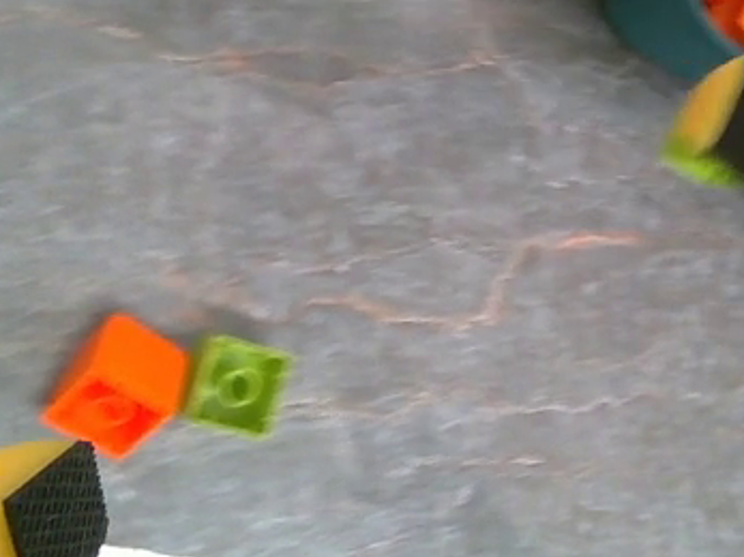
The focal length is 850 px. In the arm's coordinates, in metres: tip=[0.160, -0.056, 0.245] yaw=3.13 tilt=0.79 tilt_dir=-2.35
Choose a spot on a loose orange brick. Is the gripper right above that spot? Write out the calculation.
Loose orange brick: at (116, 384)
Going straight down, the gripper lands at: (48, 323)
Error right in the picture: about 0.016 m
Error up in the picture: about -0.019 m
Picture right, in the arm's axes = (cos(yaw), sin(yaw)) = (cos(3.13), sin(3.13)) = (-1.000, 0.012)
Picture up, in the arm's axes = (-sin(yaw), cos(yaw)) = (-0.012, -1.000)
Move = error right * picture right + error up * picture up = 0.016 * (-1.000, 0.012) + (-0.019) * (-0.012, -1.000) = (-0.016, 0.019) m
Goal = tip + move = (0.160, -0.056) + (-0.016, 0.019) = (0.144, -0.037) m
Distance to move = sqrt((-0.016)^2 + 0.019^2) = 0.025 m
Lined up (within 0.02 m)? 0.025 >= 0.02, so no
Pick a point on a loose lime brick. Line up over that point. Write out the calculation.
Loose lime brick: at (239, 382)
Going straight down, the gripper lands at: (48, 323)
Error right in the picture: about 0.063 m
Error up in the picture: about -0.024 m
Picture right, in the arm's axes = (cos(yaw), sin(yaw)) = (cos(3.13), sin(3.13)) = (-1.000, 0.012)
Picture up, in the arm's axes = (-sin(yaw), cos(yaw)) = (-0.012, -1.000)
Move = error right * picture right + error up * picture up = 0.063 * (-1.000, 0.012) + (-0.024) * (-0.012, -1.000) = (-0.063, 0.025) m
Goal = tip + move = (0.160, -0.056) + (-0.063, 0.025) = (0.097, -0.031) m
Distance to move = sqrt((-0.063)^2 + 0.025^2) = 0.068 m
Lined up before the move (within 0.02 m)? 0.068 >= 0.02, so no
